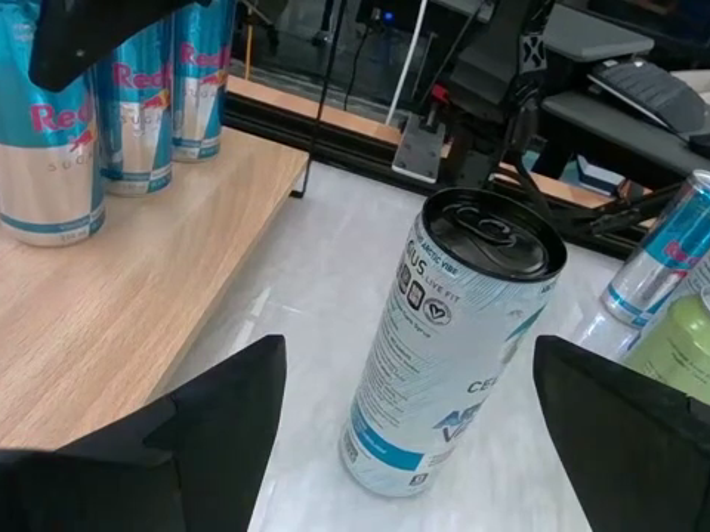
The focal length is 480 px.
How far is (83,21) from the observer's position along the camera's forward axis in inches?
7.57

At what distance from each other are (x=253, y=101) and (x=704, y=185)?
0.455 m

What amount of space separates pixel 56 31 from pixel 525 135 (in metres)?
0.393

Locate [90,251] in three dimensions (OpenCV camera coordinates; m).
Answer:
(-0.142, -0.007, 0.259)

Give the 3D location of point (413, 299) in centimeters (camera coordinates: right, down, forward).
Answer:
(2.1, 1.2, 17.0)

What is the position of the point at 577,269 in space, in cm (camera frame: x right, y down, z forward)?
(22.5, 0.4, 47.7)

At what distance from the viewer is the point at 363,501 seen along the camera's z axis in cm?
24.0

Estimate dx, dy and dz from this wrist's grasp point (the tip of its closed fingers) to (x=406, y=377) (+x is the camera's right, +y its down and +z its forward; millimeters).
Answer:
(8, 24, 79)

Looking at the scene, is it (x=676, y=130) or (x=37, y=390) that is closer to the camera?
(x=37, y=390)

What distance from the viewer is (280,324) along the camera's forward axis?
32.0cm

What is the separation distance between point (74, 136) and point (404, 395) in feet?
0.652

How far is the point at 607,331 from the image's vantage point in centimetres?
40.8

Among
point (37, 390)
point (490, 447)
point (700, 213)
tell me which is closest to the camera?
point (37, 390)

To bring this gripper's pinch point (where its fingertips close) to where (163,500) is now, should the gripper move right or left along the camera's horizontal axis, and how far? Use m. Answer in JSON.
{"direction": "left", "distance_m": 0.035}

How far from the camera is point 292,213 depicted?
1.403ft

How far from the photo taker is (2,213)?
24.5cm

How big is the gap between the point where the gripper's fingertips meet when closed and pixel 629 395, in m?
0.047

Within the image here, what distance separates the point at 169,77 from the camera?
0.291 meters

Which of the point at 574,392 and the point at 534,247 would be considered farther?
the point at 534,247

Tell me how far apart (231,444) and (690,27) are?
4.106 m

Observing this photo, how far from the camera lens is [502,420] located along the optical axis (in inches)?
11.93

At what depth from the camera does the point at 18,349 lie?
0.666ft

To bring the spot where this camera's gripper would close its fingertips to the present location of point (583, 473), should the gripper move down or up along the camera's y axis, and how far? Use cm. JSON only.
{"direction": "down", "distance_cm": 1.8}

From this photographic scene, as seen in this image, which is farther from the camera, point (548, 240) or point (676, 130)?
point (676, 130)

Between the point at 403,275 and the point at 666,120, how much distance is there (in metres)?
0.791

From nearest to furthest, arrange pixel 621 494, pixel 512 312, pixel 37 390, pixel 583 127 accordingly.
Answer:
pixel 621 494, pixel 512 312, pixel 37 390, pixel 583 127

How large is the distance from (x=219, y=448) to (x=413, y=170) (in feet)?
1.560
